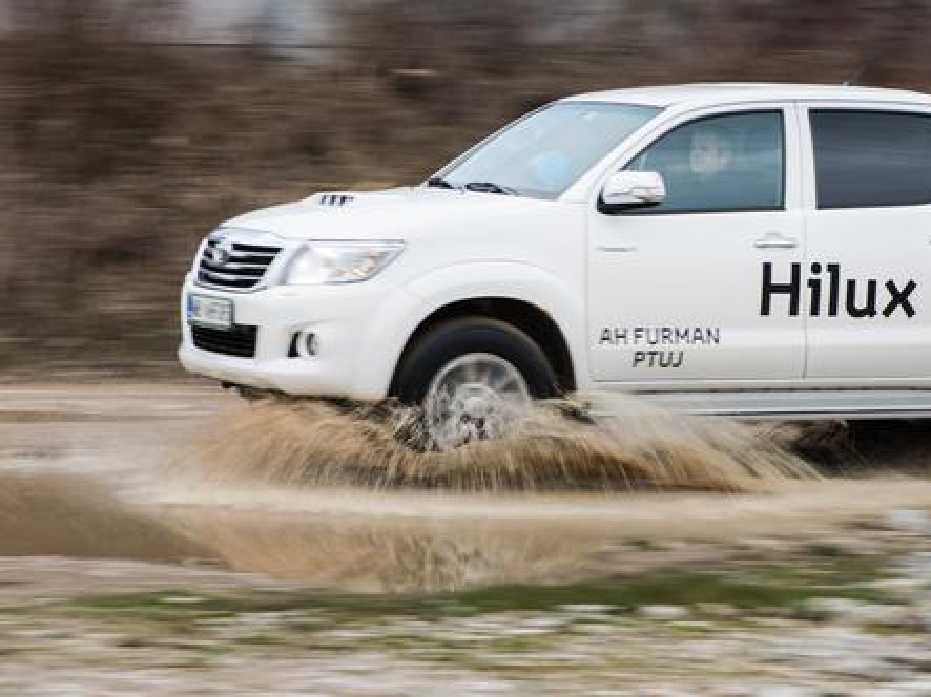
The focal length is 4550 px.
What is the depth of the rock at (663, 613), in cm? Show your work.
Edges: (638, 611), (688, 615)
Actual size ~ 16.8 cm
Apparent size = sqrt((688 - 638)**2 + (615 - 611)**2) = 50 px
Depth = focal length * actual size / apparent size = 4550 * 16.8 / 50 = 1528.8 cm
